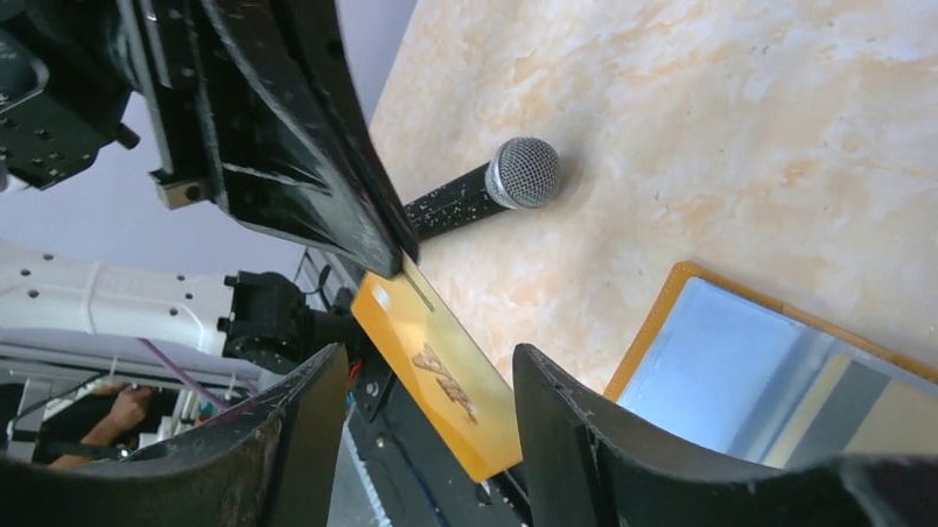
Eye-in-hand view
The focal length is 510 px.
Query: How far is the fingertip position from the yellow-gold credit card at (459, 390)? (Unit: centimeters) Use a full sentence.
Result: The straight-line distance between the gripper tips and the yellow-gold credit card at (459, 390) is 3.0 centimeters.
